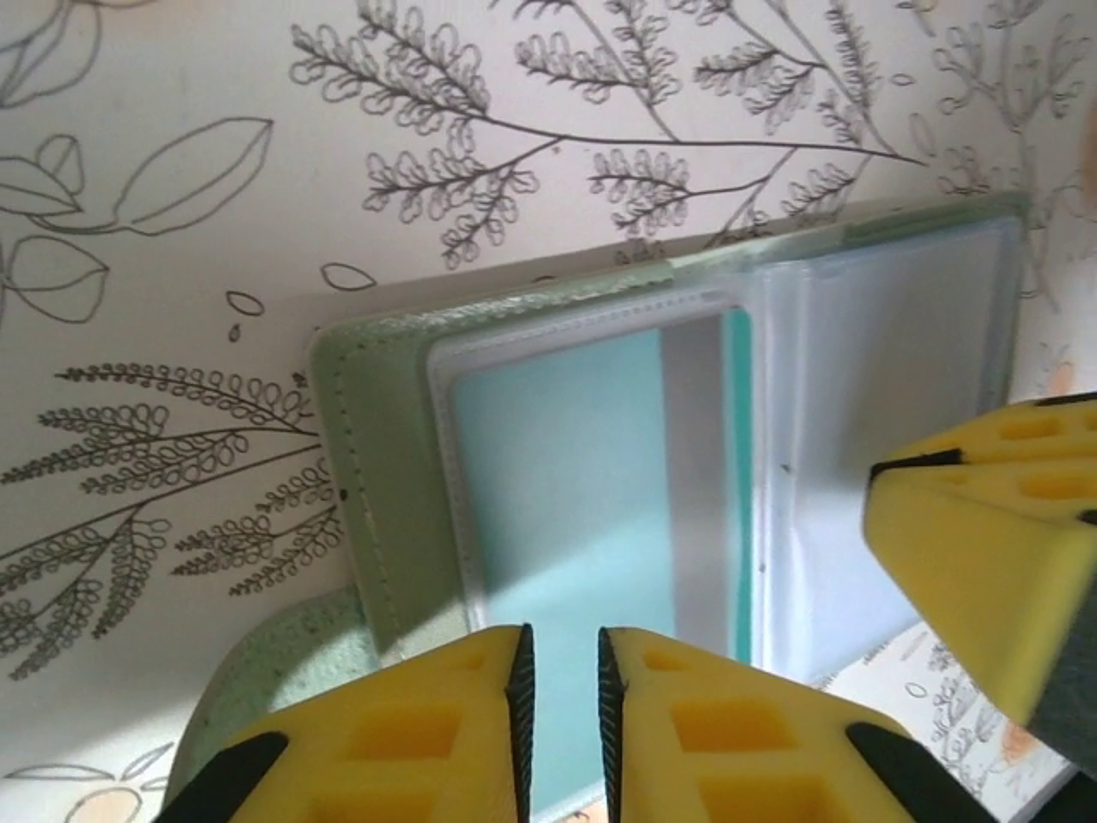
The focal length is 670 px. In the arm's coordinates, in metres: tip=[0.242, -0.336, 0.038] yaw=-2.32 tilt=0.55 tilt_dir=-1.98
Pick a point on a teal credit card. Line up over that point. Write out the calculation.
Teal credit card: at (566, 498)
Spot straight below the gripper: (509, 596)
Error right in the image ≈ 0.010 m
Error up in the image ≈ 0.015 m
Image right, in the arm's axes = (cos(yaw), sin(yaw)) = (cos(-2.32), sin(-2.32)) = (-0.681, -0.732)
Image up, in the arm's axes = (-sin(yaw), cos(yaw)) = (0.732, -0.681)
Move = error right * image right + error up * image up = 0.010 * (-0.681, -0.732) + 0.015 * (0.732, -0.681) = (0.004, -0.018) m
New position = tip + move = (0.242, -0.336) + (0.004, -0.018) = (0.246, -0.354) m
Length of the move = sqrt(0.004^2 + (-0.018)^2) = 0.018 m
Lined up before moving (within 0.02 m)? 0.018 < 0.02, so yes
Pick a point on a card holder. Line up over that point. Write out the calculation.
Card holder: at (364, 516)
Spot straight below the gripper: (509, 596)
Error right in the image ≈ -0.021 m
Error up in the image ≈ 0.018 m
Image right, in the arm's axes = (cos(yaw), sin(yaw)) = (cos(-2.32), sin(-2.32)) = (-0.681, -0.732)
Image up, in the arm's axes = (-sin(yaw), cos(yaw)) = (0.732, -0.681)
Move = error right * image right + error up * image up = -0.021 * (-0.681, -0.732) + 0.018 * (0.732, -0.681) = (0.027, 0.003) m
New position = tip + move = (0.242, -0.336) + (0.027, 0.003) = (0.269, -0.333) m
Length of the move = sqrt(0.027^2 + 0.003^2) = 0.027 m
Lined up before moving (within 0.02 m)? 0.027 >= 0.02, so no
